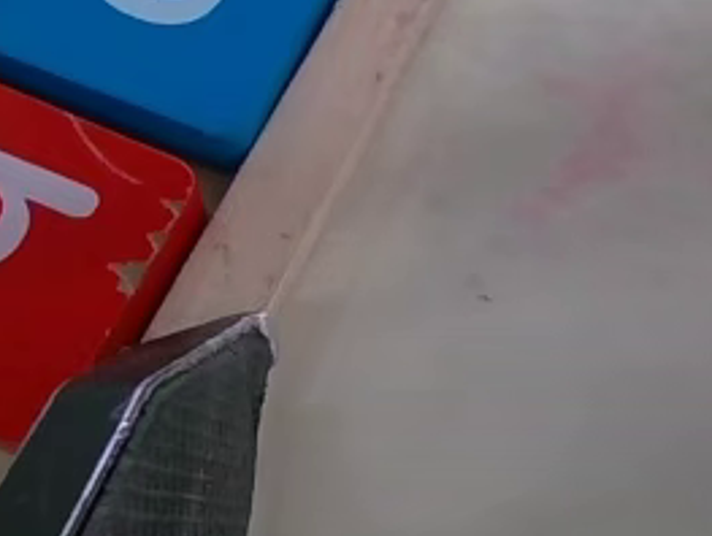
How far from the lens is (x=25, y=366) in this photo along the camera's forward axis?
0.340 feet

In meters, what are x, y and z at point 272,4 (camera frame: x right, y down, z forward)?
(-0.009, -0.029, 0.120)

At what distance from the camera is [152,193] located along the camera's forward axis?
10.9 cm

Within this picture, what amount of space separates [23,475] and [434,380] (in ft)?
0.17

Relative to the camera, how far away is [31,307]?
0.11 metres

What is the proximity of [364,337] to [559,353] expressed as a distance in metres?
0.02

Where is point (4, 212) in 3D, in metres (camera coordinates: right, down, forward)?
(-0.033, -0.005, 0.109)

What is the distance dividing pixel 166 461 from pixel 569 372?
0.05m

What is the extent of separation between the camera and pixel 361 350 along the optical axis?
0.373ft

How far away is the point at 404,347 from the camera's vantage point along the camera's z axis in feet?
0.37

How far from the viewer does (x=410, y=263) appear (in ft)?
0.38

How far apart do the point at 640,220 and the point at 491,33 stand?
0.03m

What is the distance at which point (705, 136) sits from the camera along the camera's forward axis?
0.12 metres

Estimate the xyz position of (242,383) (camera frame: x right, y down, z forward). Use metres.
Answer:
(-0.010, 0.010, 0.097)

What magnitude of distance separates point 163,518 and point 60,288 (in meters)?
0.04

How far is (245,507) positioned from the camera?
0.10m

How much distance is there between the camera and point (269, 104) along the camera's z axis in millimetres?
117

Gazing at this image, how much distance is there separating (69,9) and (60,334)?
37mm
